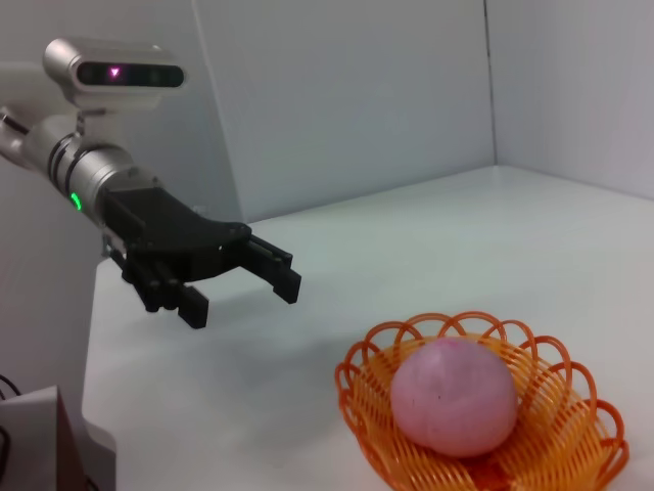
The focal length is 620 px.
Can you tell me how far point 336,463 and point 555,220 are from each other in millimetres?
421

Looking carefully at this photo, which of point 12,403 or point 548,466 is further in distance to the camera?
point 12,403

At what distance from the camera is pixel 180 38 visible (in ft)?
2.781

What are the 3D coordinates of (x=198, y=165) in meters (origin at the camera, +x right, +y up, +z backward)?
(-0.192, 0.116, -0.882)

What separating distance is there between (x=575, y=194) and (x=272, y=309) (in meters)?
0.399

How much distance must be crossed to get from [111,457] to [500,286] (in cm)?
32.6

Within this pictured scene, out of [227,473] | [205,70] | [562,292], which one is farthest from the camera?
[205,70]

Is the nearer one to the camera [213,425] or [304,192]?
[213,425]

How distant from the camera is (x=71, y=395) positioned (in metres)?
1.035

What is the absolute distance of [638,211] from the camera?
64.8 centimetres

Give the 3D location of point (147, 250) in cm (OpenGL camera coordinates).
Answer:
(-11.1, -0.2, -37.1)

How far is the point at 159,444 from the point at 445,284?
0.276 metres

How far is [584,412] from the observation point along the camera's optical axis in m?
0.298

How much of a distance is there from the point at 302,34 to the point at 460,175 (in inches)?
11.95

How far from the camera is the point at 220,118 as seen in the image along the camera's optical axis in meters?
0.805

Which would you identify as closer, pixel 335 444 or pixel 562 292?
pixel 335 444

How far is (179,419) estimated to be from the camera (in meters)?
0.411

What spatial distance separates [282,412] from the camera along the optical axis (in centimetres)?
39.9

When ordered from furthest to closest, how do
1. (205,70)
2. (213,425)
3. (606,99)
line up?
(205,70) > (606,99) > (213,425)

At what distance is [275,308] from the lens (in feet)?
1.835

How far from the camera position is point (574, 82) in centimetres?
73.7

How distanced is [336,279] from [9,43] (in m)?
0.562

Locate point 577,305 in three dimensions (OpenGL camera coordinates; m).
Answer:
(0.185, -0.044, -0.472)
